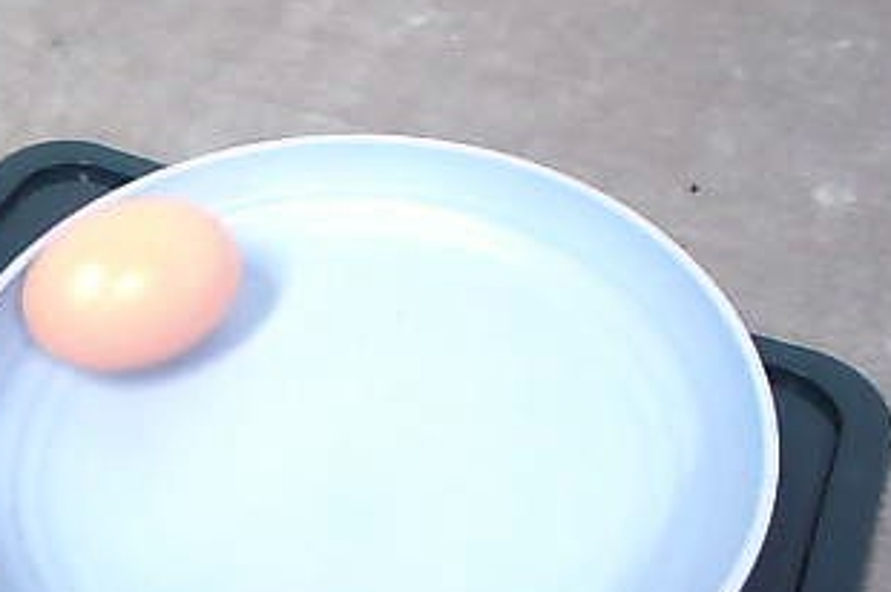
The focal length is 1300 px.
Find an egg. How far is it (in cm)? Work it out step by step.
Location: (130, 283)
Endpoints: (21, 308), (244, 264)
Span in the image = sqrt((244 - 21)**2 + (308 - 264)**2) = 227 px
Real span ~ 5.9 cm
Depth = focal length * real span / span in the image = 1300 * 5.9 / 227 = 33.8 cm
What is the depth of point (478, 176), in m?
0.36
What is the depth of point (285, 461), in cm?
32.6
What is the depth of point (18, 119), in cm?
43.3
